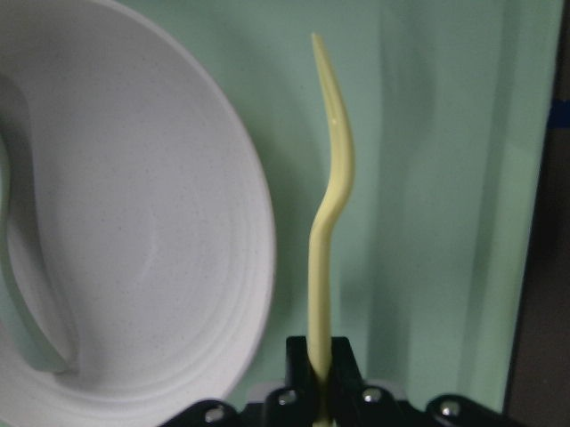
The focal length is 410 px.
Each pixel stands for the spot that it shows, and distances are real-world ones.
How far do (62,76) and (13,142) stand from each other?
1.68 inches

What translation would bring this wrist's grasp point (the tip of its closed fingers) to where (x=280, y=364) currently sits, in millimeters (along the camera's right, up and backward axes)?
(-15, -9, -24)

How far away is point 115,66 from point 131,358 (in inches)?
5.28

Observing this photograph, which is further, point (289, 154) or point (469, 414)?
point (289, 154)

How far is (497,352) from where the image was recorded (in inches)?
6.29

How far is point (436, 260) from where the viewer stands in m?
0.161

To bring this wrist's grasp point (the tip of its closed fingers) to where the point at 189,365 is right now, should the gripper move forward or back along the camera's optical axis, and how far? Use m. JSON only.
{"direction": "forward", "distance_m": 0.026}

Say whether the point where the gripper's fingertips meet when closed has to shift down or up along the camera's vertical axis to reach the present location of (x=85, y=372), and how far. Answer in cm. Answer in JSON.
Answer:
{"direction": "down", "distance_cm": 2.3}

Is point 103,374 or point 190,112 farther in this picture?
point 103,374

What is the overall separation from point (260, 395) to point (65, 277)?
0.126 m

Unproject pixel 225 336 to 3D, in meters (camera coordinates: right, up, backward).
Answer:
(-0.026, -0.052, -0.176)

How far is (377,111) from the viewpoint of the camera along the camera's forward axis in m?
0.156

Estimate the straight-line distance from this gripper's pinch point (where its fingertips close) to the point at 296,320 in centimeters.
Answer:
2.4

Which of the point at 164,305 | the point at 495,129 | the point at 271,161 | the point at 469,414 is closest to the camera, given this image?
the point at 469,414

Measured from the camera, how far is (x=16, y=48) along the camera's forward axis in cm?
17.1

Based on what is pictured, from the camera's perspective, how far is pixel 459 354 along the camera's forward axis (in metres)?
0.165

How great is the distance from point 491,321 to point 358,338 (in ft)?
0.170

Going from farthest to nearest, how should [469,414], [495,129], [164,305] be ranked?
1. [164,305]
2. [495,129]
3. [469,414]

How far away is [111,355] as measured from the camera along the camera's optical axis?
0.669ft

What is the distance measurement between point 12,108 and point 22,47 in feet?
0.097

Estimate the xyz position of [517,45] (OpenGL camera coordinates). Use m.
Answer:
(0.079, 0.058, -0.141)

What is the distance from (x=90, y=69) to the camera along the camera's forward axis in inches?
6.76

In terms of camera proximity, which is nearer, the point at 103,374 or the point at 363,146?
the point at 363,146

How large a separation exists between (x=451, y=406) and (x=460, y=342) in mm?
66

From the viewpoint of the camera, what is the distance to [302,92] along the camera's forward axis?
161mm

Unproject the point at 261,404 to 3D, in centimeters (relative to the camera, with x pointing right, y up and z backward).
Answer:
(-0.7, -5.4, -11.7)

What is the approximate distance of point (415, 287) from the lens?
0.165 m
